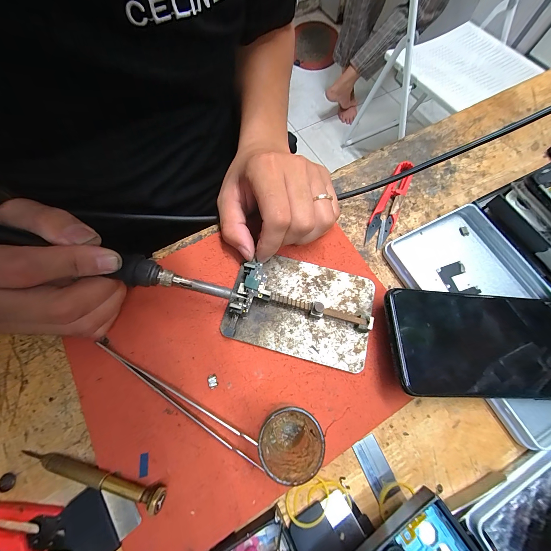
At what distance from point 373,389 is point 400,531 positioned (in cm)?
7.6

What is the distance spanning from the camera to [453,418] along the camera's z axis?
184mm

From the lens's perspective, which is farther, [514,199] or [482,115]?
[482,115]

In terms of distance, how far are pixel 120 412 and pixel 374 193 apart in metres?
0.297

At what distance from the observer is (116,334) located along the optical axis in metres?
0.197

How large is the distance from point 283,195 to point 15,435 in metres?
0.264

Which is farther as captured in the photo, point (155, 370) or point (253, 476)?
point (155, 370)

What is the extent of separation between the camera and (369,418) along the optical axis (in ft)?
0.591

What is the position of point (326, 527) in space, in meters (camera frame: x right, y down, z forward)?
(0.033, 0.163, 0.157)

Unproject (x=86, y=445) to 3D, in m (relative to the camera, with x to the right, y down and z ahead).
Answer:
(-0.138, 0.124, 0.176)

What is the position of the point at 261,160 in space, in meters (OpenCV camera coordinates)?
(-0.010, -0.086, 0.181)

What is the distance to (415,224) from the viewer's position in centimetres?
24.3

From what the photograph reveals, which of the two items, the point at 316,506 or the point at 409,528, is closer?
the point at 409,528

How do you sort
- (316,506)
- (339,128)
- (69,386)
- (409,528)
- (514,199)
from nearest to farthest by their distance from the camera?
1. (409,528)
2. (316,506)
3. (69,386)
4. (514,199)
5. (339,128)

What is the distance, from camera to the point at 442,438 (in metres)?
0.180

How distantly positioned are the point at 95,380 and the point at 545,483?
12.51 inches

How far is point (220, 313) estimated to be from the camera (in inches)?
8.09

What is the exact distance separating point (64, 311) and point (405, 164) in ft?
1.033

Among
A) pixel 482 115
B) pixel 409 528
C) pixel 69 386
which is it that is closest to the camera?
pixel 409 528

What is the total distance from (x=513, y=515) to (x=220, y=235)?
28.6 cm

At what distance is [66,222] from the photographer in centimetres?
15.6

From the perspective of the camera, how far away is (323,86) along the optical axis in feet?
4.137

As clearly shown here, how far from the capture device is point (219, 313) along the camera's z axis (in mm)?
205
